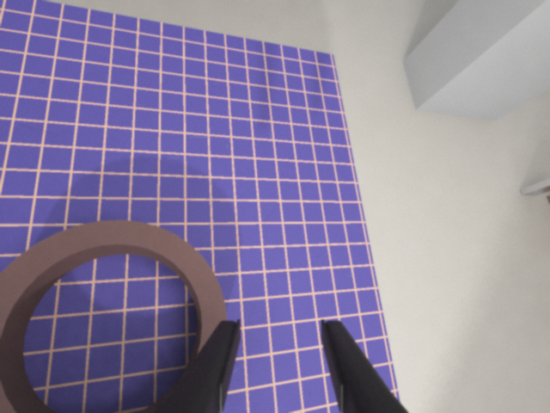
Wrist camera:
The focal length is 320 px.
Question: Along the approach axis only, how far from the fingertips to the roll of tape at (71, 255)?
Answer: About 3.0 cm.

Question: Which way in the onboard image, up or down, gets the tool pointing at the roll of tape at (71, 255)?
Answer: Up.

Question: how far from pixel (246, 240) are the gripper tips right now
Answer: About 8.6 cm.

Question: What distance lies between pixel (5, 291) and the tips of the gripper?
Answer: About 11.2 cm.

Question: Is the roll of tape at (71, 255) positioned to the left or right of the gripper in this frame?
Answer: Left.

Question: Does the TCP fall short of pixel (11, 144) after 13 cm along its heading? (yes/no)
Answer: No.

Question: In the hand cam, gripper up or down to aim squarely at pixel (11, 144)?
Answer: Up.

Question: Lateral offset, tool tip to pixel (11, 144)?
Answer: 14.2 cm to the left.

